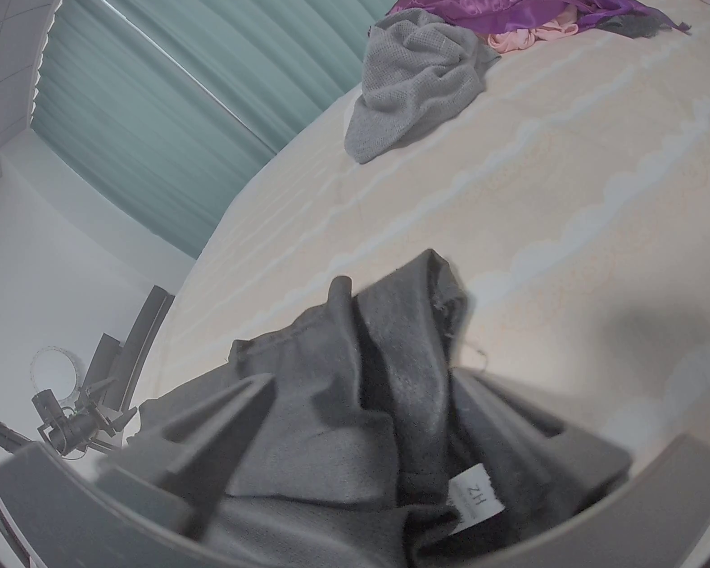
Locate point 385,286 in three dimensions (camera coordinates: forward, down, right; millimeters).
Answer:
(112, 1, 15)

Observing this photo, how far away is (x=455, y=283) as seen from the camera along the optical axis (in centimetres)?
10.2

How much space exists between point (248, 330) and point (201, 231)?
222.6cm

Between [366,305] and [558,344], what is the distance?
0.274ft

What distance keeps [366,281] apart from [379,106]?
0.191 m

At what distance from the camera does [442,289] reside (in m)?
0.098

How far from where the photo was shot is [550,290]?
0.078 meters

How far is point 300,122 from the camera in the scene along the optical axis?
1.230 meters

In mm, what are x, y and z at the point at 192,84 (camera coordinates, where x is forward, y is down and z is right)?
(948, -1213, -1031)

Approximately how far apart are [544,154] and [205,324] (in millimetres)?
457

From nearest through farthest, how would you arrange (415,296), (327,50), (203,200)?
(415,296), (327,50), (203,200)

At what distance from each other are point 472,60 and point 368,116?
5.36 inches

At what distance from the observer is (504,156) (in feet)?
0.398

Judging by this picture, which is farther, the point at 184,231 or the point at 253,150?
the point at 184,231

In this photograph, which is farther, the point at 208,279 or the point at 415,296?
the point at 208,279

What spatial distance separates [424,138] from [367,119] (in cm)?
8.1

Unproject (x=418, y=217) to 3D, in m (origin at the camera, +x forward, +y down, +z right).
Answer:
(0.149, -0.044, 0.043)

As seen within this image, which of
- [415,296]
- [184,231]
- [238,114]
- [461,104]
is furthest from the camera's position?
[184,231]

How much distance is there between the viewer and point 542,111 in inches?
4.41

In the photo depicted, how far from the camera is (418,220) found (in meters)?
0.148

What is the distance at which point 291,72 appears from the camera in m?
0.980

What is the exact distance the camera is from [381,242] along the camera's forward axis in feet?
0.533

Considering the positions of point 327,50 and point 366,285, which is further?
point 327,50
